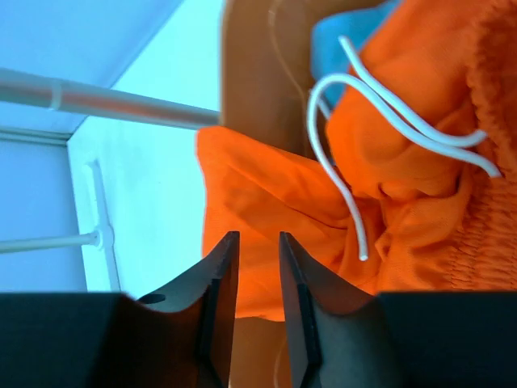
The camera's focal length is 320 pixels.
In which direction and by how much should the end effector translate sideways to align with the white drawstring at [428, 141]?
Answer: 9.5 cm right
